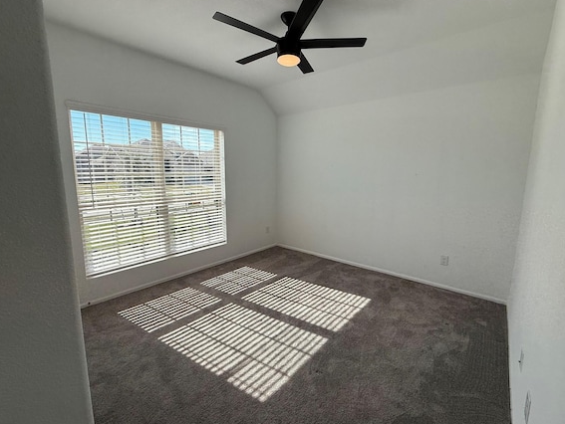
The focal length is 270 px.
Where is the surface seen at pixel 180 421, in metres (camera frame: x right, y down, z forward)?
(-0.58, 1.20, 1.59)

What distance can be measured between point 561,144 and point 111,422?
278cm

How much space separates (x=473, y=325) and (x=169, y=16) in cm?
378

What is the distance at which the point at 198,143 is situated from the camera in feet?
11.8

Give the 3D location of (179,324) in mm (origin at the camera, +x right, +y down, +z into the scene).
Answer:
(-933, 1031, 2513)

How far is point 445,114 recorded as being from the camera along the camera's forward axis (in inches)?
119

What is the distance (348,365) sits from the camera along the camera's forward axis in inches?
78.6

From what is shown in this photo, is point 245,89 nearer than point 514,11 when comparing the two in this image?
No

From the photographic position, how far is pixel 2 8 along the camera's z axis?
0.49 metres

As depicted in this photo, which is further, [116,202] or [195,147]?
[195,147]

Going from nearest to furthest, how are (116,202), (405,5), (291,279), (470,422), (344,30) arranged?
(470,422) → (405,5) → (344,30) → (116,202) → (291,279)

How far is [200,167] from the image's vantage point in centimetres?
368

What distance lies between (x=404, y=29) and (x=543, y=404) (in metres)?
2.71

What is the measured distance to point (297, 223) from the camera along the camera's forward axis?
4.65 meters

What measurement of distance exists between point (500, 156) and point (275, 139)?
10.2 feet

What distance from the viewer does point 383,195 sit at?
3.61 metres

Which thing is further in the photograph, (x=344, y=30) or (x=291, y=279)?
(x=291, y=279)

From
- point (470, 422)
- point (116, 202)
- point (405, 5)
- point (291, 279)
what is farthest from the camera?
point (291, 279)

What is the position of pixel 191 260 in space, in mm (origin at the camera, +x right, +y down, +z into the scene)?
(-1219, 650, 3700)

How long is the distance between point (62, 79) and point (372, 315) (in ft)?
11.9

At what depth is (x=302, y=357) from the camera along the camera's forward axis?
209cm

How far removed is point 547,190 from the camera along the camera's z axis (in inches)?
57.1

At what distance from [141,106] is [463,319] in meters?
3.95
